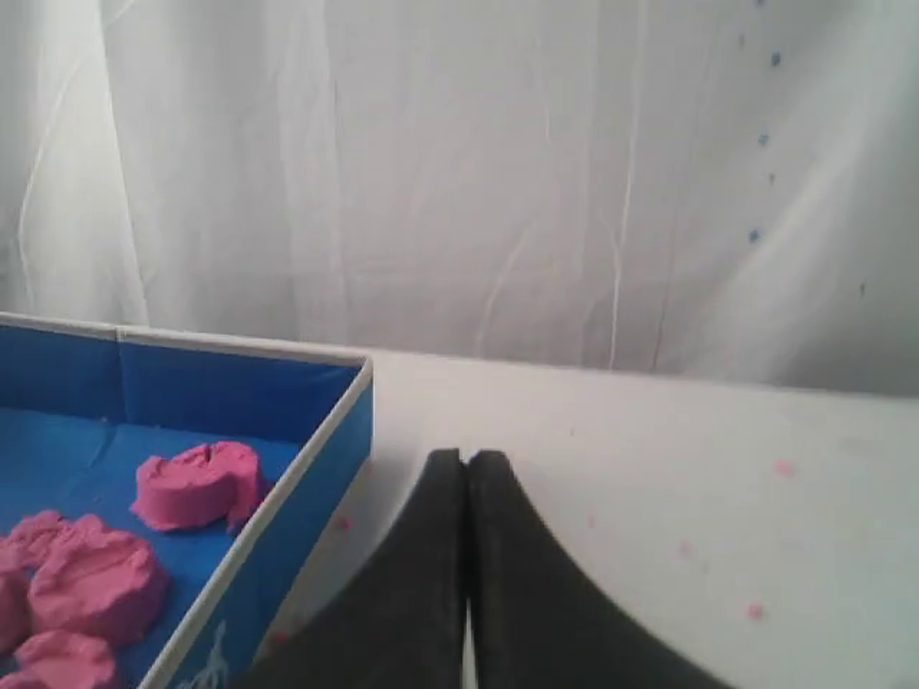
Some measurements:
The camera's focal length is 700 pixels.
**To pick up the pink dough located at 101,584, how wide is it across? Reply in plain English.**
About 2.6 inches across.

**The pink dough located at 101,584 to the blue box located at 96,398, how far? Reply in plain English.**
Looks like 8.7 inches.

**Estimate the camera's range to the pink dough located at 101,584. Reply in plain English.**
14.6 inches or so.

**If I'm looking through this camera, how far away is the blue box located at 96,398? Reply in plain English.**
It's roughly 21.9 inches from the lens.

